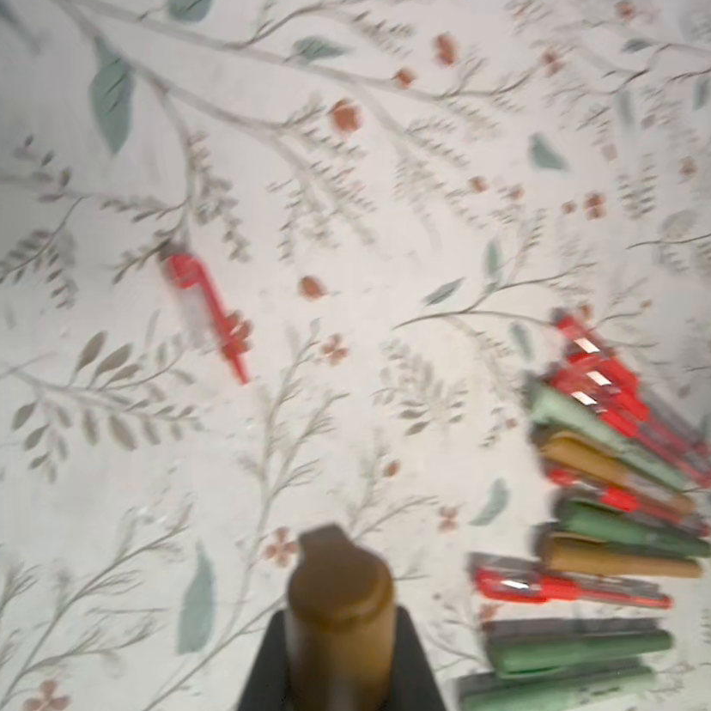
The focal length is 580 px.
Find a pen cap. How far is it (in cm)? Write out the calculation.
Location: (354, 592)
Edges: (288, 670), (390, 670)
Size in pixels = 390 - 288 = 102 px
Actual size ~ 1.2 cm
Depth = focal length * actual size / size in pixels = 580 * 1.2 / 102 = 6.8 cm
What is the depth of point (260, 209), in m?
0.231
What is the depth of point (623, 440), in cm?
31.7
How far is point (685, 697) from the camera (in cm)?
34.0
